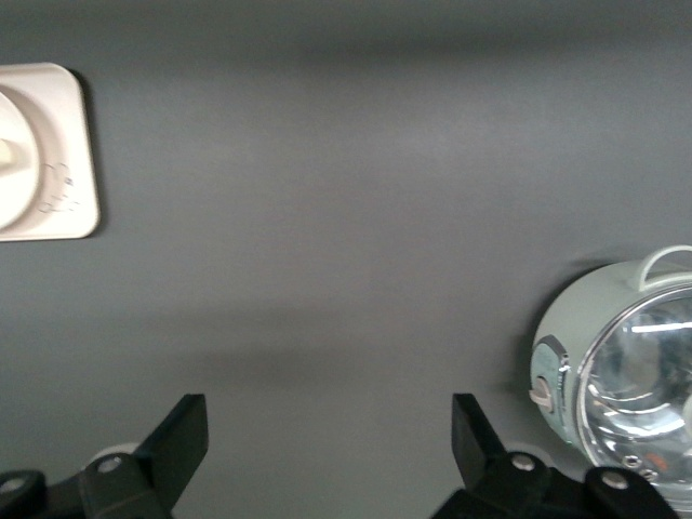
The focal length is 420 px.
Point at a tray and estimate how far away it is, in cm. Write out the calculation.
Location: (75, 141)
Opposite edges: (50, 63), (50, 239)
Span in pixels = 239 − 63 = 176 px
Actual span ≈ 23.0 cm
Depth = focal length × actual span ÷ span in pixels = 420 × 23.0 ÷ 176 = 54.9 cm
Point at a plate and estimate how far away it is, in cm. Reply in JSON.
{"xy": [21, 184], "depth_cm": 56.5}
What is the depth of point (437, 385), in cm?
57.3
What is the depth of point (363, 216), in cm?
54.2
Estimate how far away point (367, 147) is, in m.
0.53
